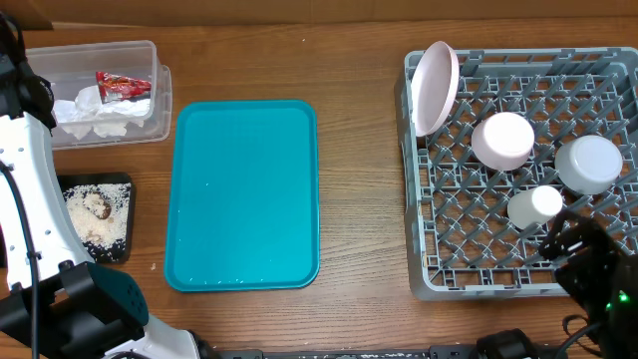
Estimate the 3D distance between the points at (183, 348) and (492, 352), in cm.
45.4
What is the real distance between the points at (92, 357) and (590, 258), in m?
0.526
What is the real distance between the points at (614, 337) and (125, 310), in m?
0.456
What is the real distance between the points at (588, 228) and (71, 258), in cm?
50.6
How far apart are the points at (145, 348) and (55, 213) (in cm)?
19.8
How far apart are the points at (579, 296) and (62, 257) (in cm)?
51.8
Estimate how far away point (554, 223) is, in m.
0.534
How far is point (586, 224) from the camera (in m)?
0.466
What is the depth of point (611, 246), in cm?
45.3
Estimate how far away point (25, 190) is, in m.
0.437
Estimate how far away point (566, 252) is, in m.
0.483
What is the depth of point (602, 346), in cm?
41.5
